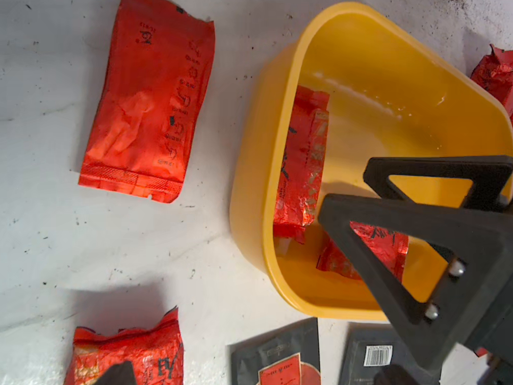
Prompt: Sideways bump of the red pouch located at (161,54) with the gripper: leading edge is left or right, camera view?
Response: Left

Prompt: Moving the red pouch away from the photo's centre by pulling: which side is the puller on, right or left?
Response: Left

